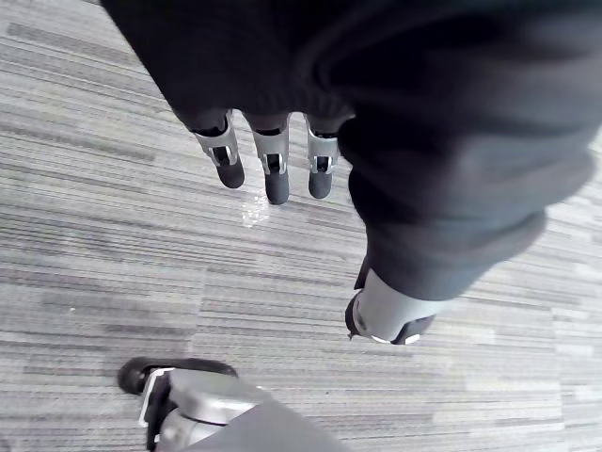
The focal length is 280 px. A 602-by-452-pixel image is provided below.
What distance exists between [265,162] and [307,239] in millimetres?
428

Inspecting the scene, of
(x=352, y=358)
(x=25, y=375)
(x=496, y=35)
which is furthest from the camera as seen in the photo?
(x=352, y=358)

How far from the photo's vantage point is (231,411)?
26.6cm

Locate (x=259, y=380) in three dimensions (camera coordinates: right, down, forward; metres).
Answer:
(-0.091, 0.264, 0.526)

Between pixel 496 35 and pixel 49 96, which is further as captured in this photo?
pixel 49 96

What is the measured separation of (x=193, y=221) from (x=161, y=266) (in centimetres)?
9.7

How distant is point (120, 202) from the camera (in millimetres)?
500

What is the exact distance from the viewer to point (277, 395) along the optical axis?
1.742 ft

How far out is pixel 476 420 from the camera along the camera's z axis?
2.194 feet

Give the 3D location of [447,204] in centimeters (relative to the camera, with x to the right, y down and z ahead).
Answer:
(2.6, -0.6, 5.4)

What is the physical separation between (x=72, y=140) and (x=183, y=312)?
0.35 meters

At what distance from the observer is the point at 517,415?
0.71m

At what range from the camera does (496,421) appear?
0.69 meters

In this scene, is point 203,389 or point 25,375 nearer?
point 203,389

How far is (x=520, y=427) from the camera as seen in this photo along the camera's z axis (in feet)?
2.32

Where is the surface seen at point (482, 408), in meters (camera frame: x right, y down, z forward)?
(0.410, 0.405, 0.679)

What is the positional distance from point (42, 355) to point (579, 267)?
1.33m

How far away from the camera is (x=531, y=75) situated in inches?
1.46

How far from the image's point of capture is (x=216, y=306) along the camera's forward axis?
1.715 ft

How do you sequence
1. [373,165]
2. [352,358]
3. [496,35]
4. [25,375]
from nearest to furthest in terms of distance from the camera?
[496,35]
[373,165]
[25,375]
[352,358]

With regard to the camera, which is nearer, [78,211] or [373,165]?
[373,165]

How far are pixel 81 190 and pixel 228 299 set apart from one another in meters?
0.31

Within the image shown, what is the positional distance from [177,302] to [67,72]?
45.5 cm
